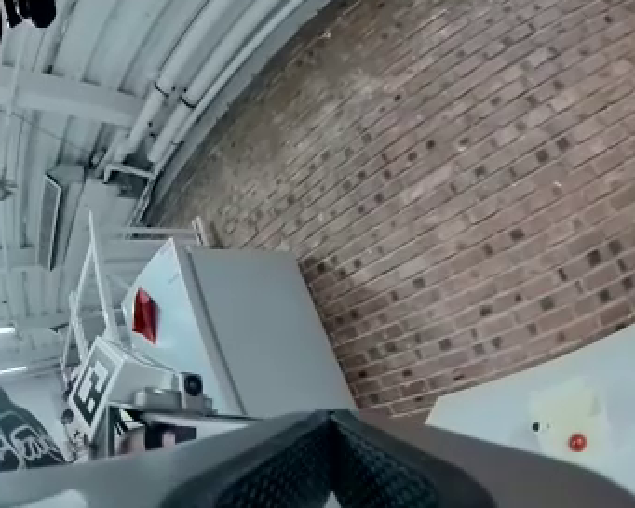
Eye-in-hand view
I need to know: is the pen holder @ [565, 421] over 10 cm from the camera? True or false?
true
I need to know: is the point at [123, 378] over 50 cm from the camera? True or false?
false
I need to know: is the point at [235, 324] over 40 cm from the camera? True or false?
true
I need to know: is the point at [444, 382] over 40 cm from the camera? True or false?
true
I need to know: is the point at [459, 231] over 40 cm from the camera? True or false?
true
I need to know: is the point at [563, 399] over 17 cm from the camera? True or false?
true
